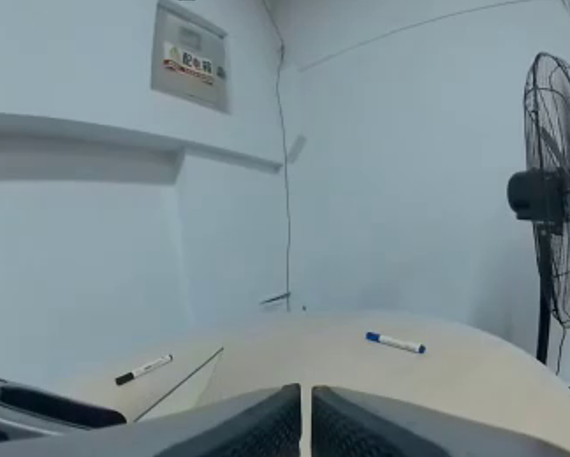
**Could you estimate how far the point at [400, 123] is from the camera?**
roughly 1.38 m

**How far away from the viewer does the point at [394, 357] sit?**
roughly 0.47 m

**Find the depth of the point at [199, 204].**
roughly 1.23 m

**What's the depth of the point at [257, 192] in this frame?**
roughly 1.56 m

